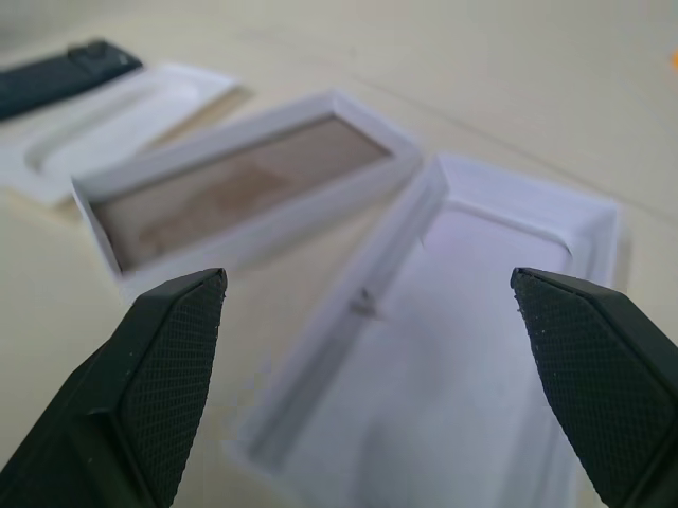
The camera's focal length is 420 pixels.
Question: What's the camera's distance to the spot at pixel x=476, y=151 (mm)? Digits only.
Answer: 255

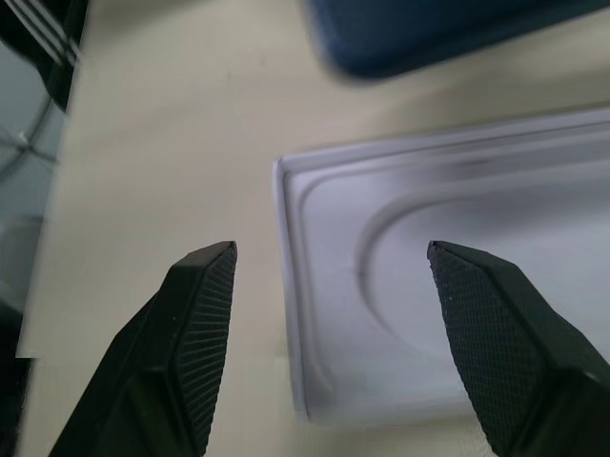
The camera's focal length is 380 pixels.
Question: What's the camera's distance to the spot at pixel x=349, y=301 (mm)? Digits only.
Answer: 125

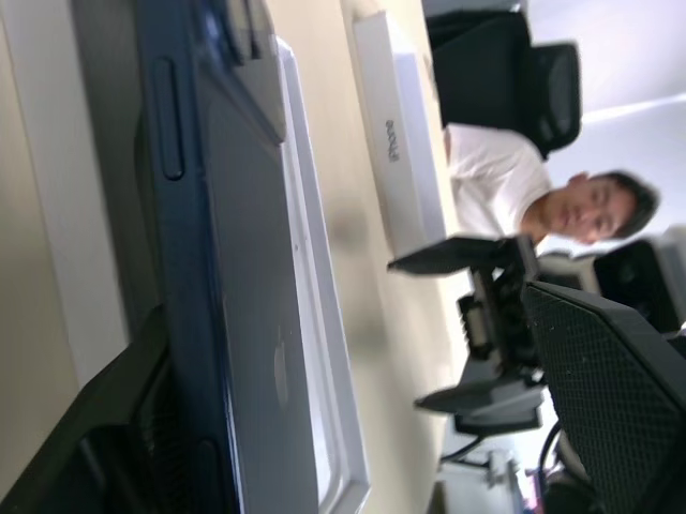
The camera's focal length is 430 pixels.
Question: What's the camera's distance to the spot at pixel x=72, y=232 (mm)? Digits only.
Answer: 93

